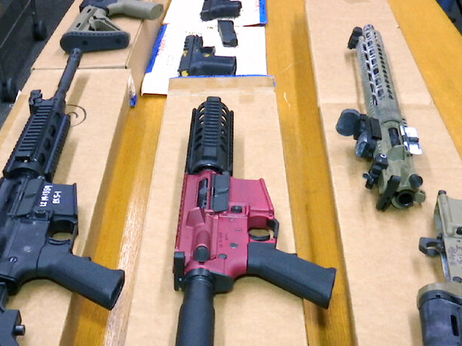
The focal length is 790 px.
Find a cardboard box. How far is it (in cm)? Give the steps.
Location: (126, 24)
Edges: (35, 69), (167, 1)
Span in the image = √((167 − 35)² + (69 − 1)²) = 148 px
Physical span ≈ 34.9 cm
Depth = focal length × physical span / span in the image = 790 × 34.9 / 148 = 186.3 cm
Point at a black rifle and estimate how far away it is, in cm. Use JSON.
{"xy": [1, 273], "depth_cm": 125.3}
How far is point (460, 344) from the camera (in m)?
1.15
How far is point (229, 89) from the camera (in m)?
1.69
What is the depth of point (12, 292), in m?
1.27
